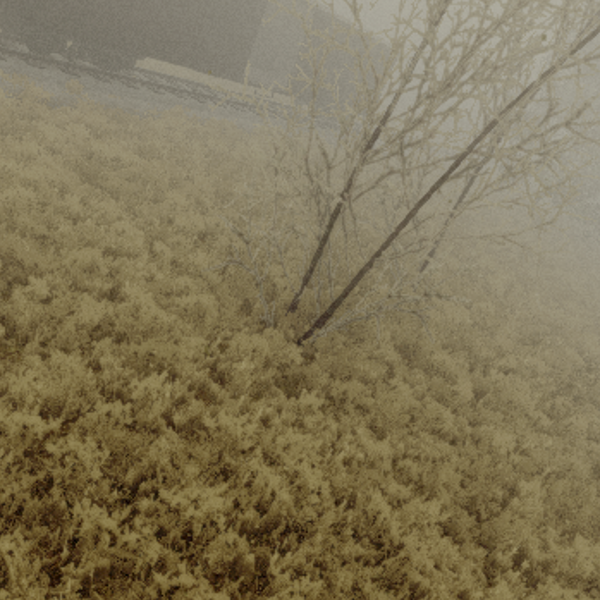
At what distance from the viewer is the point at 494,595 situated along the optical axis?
6088 mm

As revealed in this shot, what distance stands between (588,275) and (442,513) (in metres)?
21.0

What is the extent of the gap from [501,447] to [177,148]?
1099 cm

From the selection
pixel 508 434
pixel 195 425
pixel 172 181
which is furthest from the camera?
pixel 172 181

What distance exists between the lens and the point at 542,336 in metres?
14.6

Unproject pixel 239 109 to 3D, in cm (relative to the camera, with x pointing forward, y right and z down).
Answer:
(2252, -230, -777)

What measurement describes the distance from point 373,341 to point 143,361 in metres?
4.61

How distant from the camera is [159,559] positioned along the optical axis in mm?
5316

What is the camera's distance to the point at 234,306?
9184 mm

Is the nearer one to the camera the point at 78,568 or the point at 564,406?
the point at 78,568

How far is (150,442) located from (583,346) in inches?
515

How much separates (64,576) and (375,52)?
26711mm

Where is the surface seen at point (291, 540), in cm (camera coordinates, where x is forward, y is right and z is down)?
(598, -5, 255)

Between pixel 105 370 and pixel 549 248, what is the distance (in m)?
24.5

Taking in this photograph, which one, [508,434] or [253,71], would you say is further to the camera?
[253,71]

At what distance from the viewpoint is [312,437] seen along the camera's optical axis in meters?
7.38

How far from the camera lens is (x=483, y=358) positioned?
11.8 metres

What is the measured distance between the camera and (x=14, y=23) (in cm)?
1671

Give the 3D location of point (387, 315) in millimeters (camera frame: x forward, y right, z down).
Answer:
(11454, 1905, 309)

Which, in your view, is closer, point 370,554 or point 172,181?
point 370,554

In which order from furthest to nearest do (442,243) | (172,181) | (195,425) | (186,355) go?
(442,243) → (172,181) → (186,355) → (195,425)

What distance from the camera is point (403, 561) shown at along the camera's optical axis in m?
6.08

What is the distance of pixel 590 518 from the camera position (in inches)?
301
